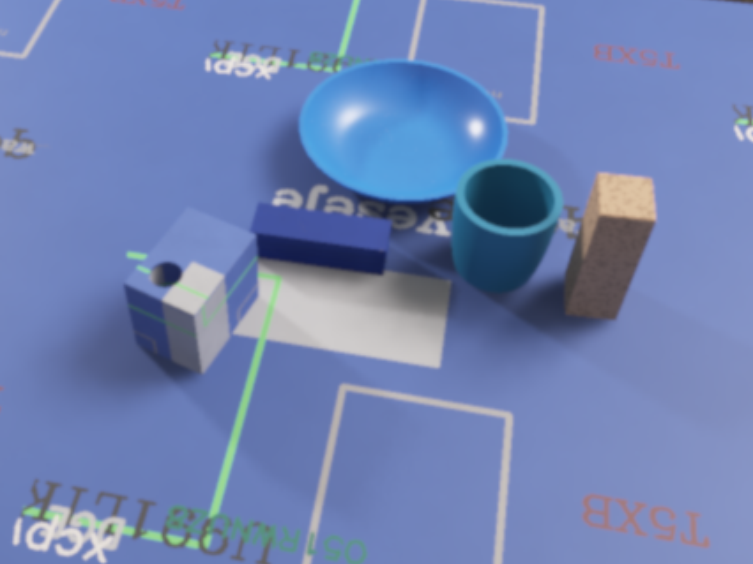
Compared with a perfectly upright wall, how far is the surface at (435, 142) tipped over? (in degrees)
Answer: ~90°.
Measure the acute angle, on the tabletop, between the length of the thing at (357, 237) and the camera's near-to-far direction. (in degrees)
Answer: ~86°.
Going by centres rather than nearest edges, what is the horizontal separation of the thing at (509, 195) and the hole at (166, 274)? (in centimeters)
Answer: ~19.1 cm.
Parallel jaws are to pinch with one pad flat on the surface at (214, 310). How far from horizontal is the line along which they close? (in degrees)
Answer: ~0°.
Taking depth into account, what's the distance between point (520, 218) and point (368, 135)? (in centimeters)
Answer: ~12.3 cm.
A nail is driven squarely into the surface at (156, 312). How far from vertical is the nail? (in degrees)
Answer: ~90°.
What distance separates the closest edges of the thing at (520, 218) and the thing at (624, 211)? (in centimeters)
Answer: ~1.2 cm.
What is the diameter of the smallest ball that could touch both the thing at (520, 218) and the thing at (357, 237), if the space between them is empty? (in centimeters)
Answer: ~3.5 cm.
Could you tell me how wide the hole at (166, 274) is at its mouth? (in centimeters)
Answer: ~1.7 cm.
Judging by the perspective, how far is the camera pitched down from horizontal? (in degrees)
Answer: ~51°.
